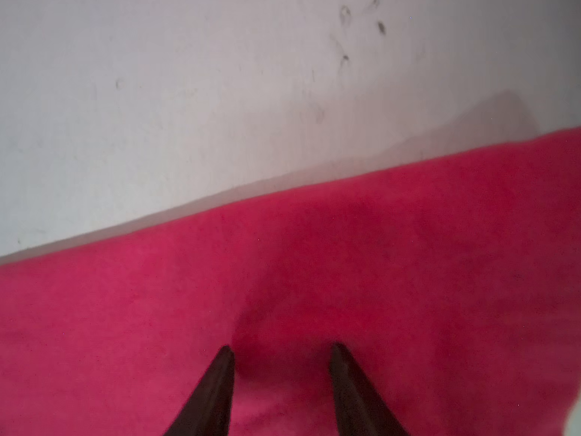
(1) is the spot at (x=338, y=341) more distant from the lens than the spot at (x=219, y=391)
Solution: Yep.
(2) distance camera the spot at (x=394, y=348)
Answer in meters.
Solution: 0.094 m.
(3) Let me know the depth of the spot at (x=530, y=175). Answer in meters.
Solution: 0.088 m.
